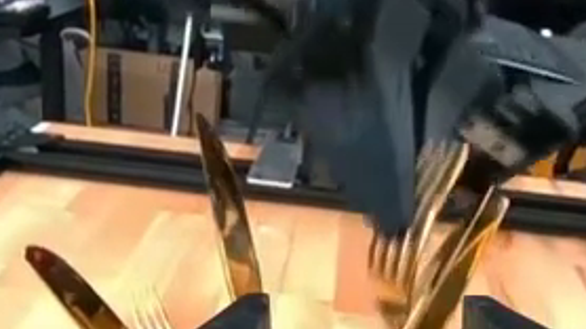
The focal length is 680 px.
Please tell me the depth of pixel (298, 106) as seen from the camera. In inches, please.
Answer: Approx. 9.4 inches.
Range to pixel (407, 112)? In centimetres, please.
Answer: Approx. 22.2 centimetres.
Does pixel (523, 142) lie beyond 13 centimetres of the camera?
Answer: Yes.
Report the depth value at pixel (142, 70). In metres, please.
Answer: Approx. 3.351 metres.
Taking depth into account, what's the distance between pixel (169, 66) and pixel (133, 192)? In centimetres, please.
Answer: Approx. 266.8 centimetres.
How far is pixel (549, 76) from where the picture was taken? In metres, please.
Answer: Approx. 1.119 metres.
